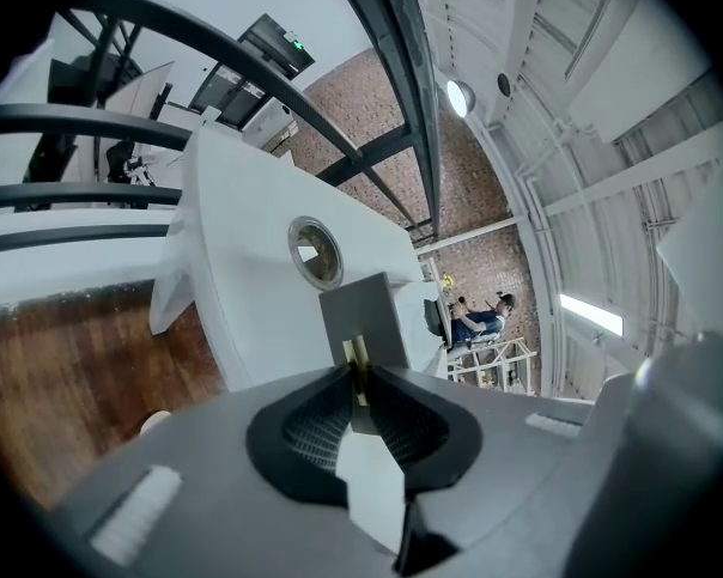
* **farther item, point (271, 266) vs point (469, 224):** Point (469, 224).
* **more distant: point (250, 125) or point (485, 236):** Point (250, 125).
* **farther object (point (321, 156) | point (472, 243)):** Point (321, 156).
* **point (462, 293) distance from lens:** 2.98 m.
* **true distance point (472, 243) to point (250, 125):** 5.70 m.
